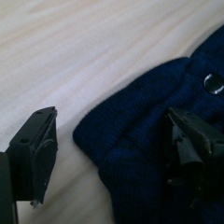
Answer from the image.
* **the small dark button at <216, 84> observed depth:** 4.0 inches.
